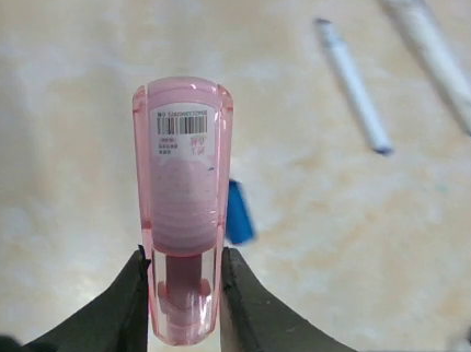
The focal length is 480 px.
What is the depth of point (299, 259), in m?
0.274
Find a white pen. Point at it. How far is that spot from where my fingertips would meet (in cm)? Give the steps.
Where the fingertips would meet: at (188, 260), depth ≈ 14.9 cm
White pen: at (343, 65), depth ≈ 25.6 cm
Ahead = object depth − fingertip depth = 25.6 − 14.9 = 10.7 cm
Right of the fingertips ≈ 8.4 cm
Down from the fingertips ≈ -9.2 cm
Distance = √(ahead² + right² + down²) = √(10.7² + 8.4² + (-9.2)²) = 16.4 cm
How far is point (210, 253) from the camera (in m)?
0.142
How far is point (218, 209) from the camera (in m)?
0.138
